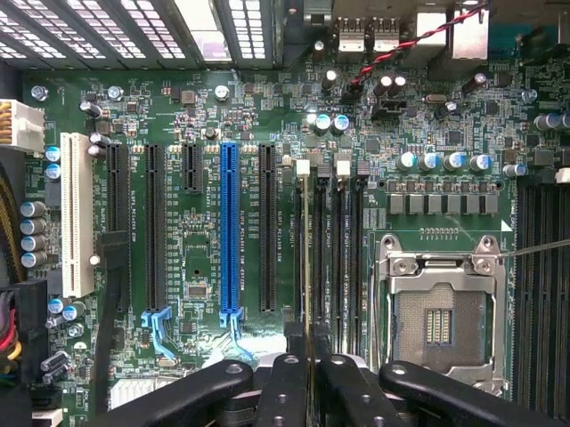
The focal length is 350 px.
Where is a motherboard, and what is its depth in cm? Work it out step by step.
Position in the image: (260, 204)
Edge pixels: (43, 249), (515, 231)
Size in the image = sqrt((515 - 43)^2 + (249 - 231)^2) = 472 px
Actual size: about 26.6 cm
Depth = focal length * actual size / size in the image = 350 * 26.6 / 472 = 19.7 cm
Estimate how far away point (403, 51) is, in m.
0.179
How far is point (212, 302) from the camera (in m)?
0.196
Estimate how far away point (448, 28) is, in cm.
16.7
